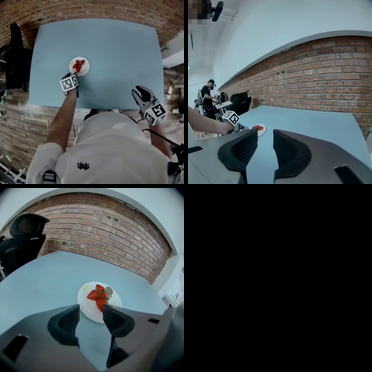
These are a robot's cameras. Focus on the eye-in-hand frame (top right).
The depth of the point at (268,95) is 92.3 cm.
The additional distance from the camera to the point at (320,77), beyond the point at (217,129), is 36.8 cm.
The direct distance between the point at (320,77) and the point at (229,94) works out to 249.2 cm.
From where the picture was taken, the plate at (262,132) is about 42.2 cm away.
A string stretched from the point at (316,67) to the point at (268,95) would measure 66.6 cm.
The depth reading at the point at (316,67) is 57.0 cm.
